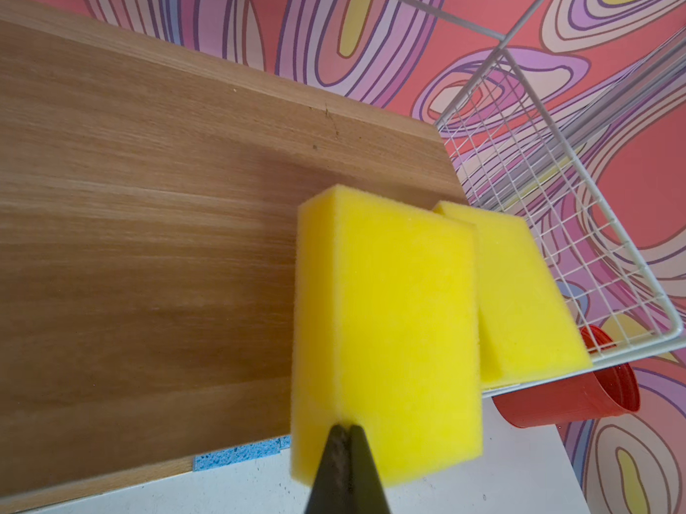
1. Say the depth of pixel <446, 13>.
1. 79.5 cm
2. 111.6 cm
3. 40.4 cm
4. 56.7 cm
3
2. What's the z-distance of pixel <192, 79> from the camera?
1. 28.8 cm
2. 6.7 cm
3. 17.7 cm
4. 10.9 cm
3
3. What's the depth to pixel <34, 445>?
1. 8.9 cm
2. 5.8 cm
1
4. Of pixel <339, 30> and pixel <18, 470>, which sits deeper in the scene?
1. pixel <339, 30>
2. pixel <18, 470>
1
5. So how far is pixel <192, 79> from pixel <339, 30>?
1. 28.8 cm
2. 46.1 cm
1
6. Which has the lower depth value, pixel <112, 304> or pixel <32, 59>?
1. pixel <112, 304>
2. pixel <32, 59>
1
